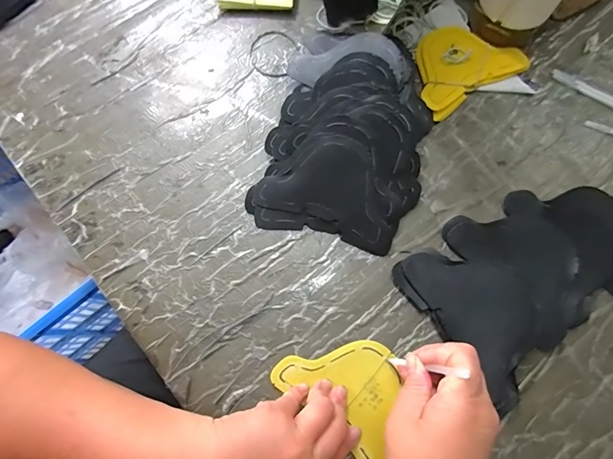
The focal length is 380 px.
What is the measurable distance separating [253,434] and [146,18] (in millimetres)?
460

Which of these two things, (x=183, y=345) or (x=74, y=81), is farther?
(x=74, y=81)

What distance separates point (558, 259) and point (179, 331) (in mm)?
361

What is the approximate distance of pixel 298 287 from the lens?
1.184 ft

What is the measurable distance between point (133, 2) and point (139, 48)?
0.225ft

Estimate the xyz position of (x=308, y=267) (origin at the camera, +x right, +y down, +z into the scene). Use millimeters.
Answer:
(2, 37, 367)

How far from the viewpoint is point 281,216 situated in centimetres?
37.7

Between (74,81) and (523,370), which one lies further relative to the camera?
(74,81)

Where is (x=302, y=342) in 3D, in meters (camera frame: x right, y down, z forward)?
(-0.003, 0.104, 0.345)

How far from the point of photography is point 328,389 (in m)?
0.327

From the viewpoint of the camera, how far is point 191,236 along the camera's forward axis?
14.67 inches

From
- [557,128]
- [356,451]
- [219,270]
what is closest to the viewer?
[356,451]

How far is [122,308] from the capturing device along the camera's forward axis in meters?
0.346

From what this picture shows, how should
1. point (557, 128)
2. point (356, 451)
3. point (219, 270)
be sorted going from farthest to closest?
point (557, 128), point (219, 270), point (356, 451)

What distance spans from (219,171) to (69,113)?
177 mm

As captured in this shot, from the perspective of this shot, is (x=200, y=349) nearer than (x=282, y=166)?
Yes

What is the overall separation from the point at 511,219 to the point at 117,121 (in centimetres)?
42.2

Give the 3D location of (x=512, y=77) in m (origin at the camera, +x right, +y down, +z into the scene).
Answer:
(0.232, -0.171, 0.424)

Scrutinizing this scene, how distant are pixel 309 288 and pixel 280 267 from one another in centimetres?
3.5

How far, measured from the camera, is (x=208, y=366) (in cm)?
33.7

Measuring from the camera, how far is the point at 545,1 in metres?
0.386

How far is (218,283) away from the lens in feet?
1.180

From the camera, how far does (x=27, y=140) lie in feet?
1.299
